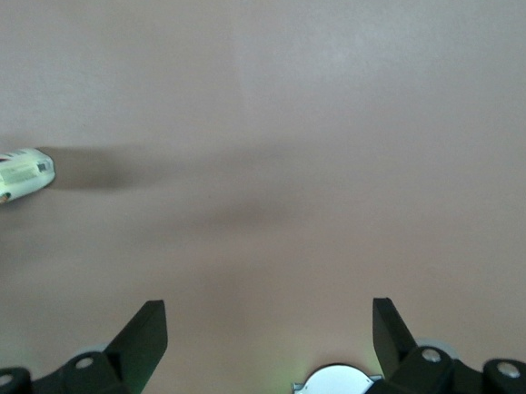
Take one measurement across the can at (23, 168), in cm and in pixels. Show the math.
True span ≈ 7.3 cm
Edges: (19, 150), (29, 193)
Span in the image = sqrt((29 - 19)^2 + (193 - 150)^2) = 44 px
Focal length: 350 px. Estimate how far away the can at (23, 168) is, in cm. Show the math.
Depth = focal length * true span / span in the image = 350 * 7.3 / 44 = 58.1 cm
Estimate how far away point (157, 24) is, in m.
0.564
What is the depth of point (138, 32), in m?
0.567
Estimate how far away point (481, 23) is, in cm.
55.4
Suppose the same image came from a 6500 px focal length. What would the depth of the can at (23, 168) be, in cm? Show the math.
Depth = focal length * true span / span in the image = 6500 * 7.3 / 44 = 1078.4 cm
